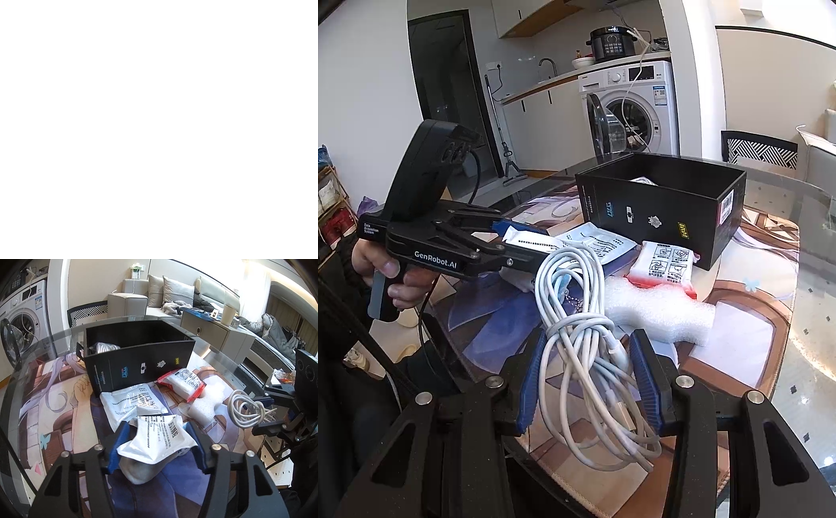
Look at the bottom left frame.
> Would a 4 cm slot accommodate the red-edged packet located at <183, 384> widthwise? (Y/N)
N
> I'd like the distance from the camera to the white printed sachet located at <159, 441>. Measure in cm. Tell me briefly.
Depth: 10 cm.
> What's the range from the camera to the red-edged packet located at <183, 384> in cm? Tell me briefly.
Maybe 19 cm.
